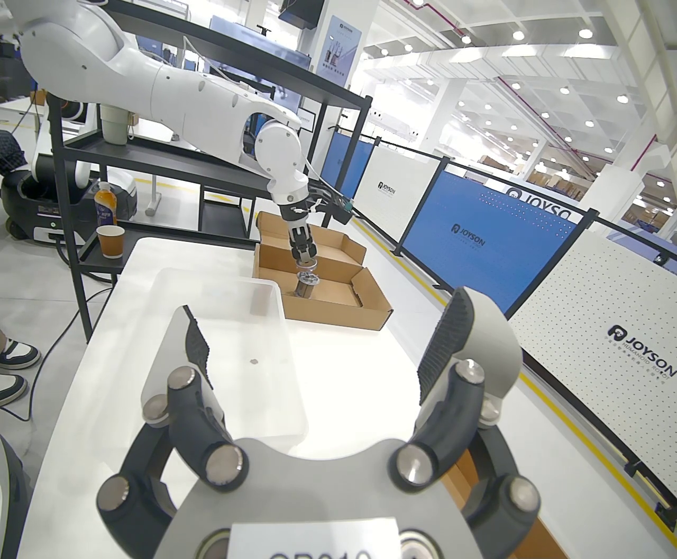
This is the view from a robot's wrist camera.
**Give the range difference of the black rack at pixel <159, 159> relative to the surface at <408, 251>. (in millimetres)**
-2144 mm

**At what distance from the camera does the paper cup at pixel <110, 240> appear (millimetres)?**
803 mm

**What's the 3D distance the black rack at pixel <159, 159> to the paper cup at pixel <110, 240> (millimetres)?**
313 mm

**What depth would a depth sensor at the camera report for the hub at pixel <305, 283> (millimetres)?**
588 mm

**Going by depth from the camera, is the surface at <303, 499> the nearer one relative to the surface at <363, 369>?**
yes

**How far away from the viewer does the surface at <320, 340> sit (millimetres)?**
507 mm

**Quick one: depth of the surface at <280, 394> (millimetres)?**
351 mm

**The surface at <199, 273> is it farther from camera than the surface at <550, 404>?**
no

